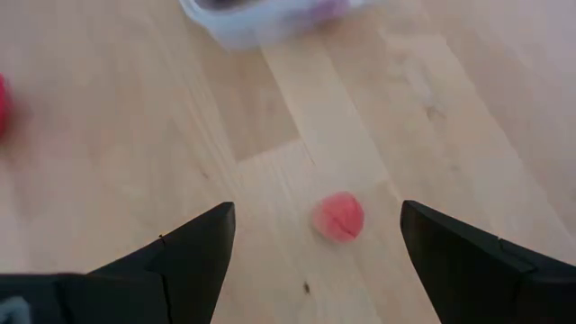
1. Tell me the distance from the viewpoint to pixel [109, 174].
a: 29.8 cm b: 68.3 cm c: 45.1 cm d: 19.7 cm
d
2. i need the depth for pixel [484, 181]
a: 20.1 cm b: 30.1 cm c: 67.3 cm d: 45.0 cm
a
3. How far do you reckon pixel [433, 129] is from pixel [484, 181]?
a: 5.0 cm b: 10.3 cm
a
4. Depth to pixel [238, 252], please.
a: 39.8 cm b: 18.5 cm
b
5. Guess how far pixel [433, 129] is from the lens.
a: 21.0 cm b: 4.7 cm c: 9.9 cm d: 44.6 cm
a
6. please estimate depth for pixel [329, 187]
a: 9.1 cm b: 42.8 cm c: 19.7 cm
c
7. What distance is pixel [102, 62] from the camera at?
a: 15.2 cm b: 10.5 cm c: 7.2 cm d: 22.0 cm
d
